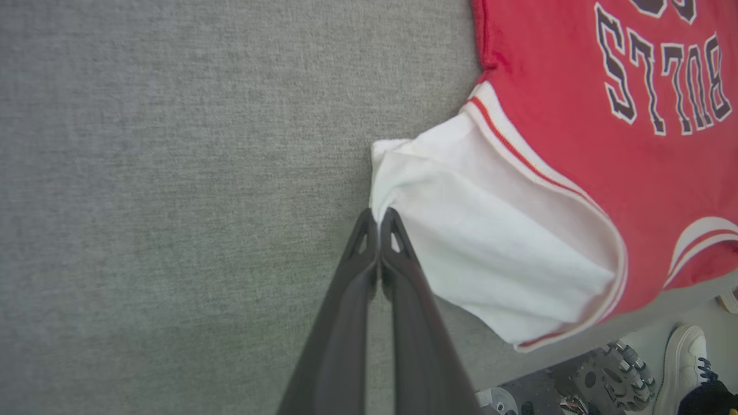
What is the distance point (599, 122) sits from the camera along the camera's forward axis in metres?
0.16

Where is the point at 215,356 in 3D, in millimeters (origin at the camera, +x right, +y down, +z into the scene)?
(-61, 64, 111)

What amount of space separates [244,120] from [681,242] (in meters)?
0.27

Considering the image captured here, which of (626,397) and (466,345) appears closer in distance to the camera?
(466,345)

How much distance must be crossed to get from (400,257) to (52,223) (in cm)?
12.0

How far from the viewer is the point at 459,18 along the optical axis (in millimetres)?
134

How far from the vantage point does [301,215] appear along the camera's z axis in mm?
116

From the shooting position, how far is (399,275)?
7.4 cm

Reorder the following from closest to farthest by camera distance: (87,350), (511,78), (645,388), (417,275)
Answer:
(417,275) → (87,350) → (511,78) → (645,388)

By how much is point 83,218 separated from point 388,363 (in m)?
0.14

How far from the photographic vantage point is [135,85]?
99 millimetres

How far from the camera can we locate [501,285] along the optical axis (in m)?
0.13

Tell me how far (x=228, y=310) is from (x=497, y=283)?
0.379 ft

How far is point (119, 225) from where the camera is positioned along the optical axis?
9.9cm

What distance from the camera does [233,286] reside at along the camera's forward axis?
111mm

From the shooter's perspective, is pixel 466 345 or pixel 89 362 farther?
pixel 466 345

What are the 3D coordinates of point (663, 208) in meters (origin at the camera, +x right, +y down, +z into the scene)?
(0.188, 0.007, 0.171)
